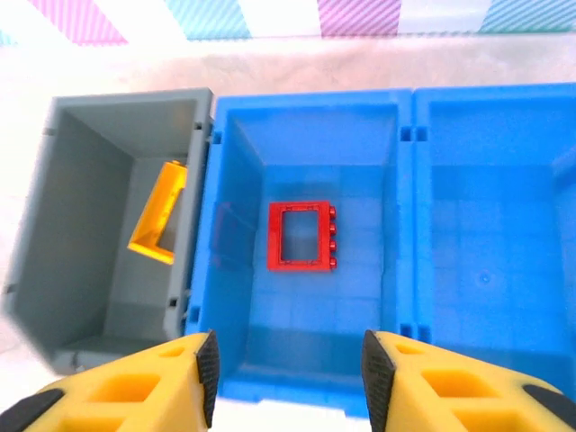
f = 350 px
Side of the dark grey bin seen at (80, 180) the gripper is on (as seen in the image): right
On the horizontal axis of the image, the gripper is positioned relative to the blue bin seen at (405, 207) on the left.
